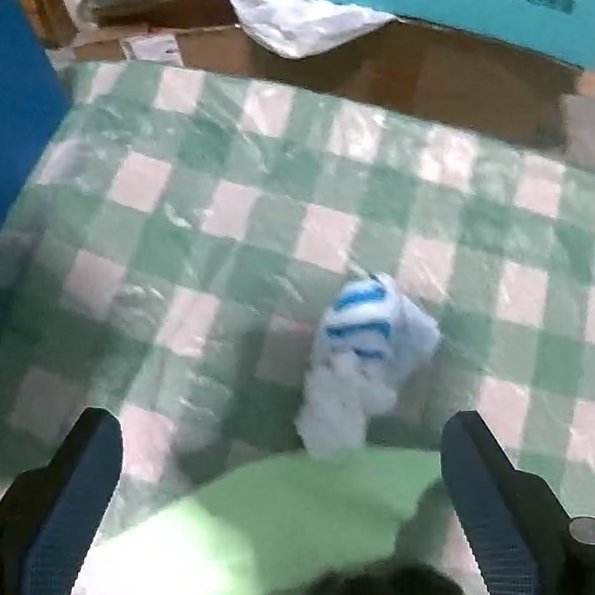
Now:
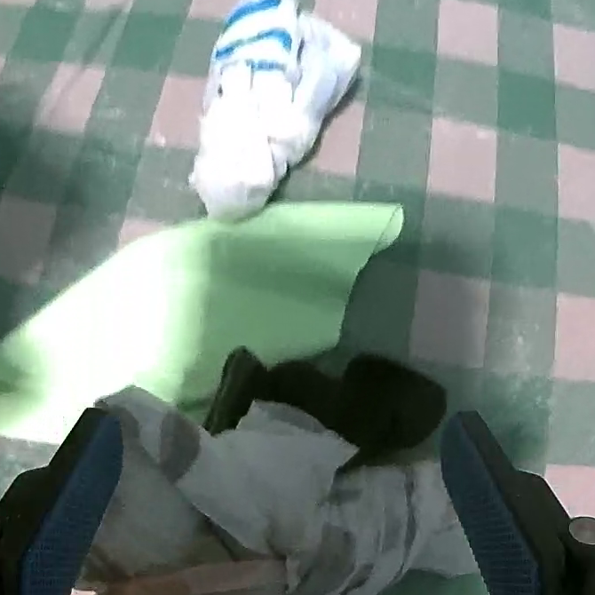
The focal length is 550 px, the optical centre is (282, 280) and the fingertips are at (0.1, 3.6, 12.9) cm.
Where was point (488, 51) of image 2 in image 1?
[536, 315]
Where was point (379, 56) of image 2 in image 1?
[448, 317]
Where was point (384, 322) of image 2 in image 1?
[427, 540]
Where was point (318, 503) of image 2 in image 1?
out of view
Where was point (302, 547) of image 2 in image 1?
out of view
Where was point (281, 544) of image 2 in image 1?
out of view
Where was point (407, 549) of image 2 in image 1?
out of view
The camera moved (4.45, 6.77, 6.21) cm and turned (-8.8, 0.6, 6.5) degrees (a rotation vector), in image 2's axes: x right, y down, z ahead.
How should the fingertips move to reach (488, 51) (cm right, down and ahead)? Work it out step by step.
In image 1: (536, 315)
Lens distortion: too large to triangulate
Depth by eye ≈ 23.2 cm
Right of the camera ≈ 9.8 cm
Down from the camera ≈ -10.9 cm
From the fingertips = (right, down, depth) - fingertips = (9.8, -10.9, 23.2) - (0.1, 3.6, 12.9) = (9.7, -14.5, 10.3) cm
Between the fingers? no
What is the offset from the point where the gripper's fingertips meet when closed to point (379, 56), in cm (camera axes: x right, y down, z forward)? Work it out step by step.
In image 1: (448, 317)
Lens distortion: too large to triangulate
Depth by eye ≈ 23.5 cm
Right of the camera ≈ 4.5 cm
Down from the camera ≈ -10.3 cm
From the fingertips = (right, down, depth) - fingertips = (4.5, -10.3, 23.5) - (0.1, 3.6, 12.9) = (4.4, -13.9, 10.6) cm
Between the fingers? no
